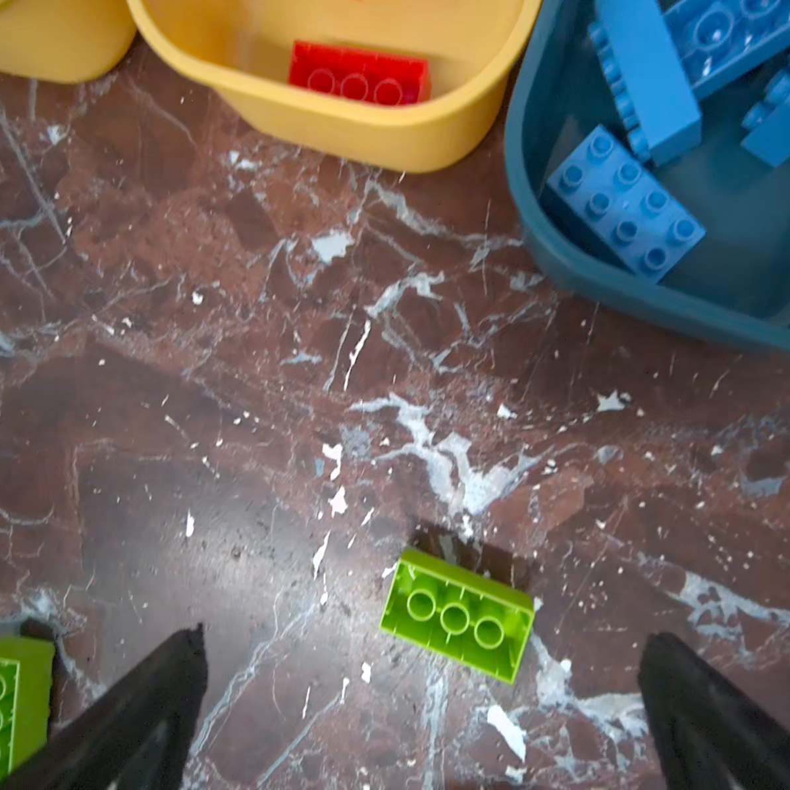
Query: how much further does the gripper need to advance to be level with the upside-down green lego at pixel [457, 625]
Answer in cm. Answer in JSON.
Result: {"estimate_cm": 7.5}
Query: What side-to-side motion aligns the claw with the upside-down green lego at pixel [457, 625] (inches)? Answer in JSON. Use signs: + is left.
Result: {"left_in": -0.8}
